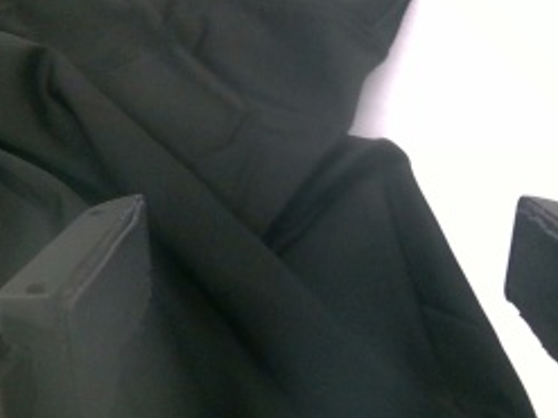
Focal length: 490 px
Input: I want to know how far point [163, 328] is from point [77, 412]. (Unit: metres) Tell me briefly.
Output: Best guess: 0.072 metres.
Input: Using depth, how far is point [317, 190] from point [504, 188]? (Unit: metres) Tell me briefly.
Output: Roughly 0.066 metres.
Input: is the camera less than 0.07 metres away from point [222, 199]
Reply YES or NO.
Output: NO
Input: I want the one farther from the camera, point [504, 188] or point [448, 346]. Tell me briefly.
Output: Point [504, 188], I'd say.
